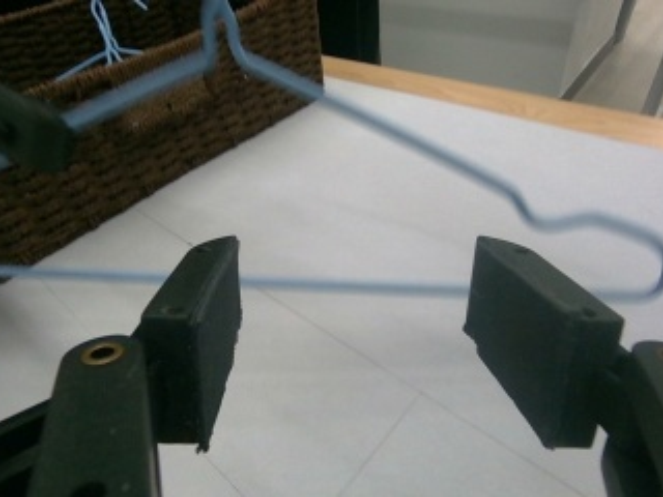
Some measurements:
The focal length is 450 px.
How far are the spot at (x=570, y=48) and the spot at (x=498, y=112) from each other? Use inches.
Around 54.1 in, point to point.

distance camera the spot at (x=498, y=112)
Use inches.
19.0 in or so.

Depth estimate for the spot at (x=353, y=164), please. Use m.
I'd estimate 0.397 m.

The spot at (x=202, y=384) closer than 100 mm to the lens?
Yes.

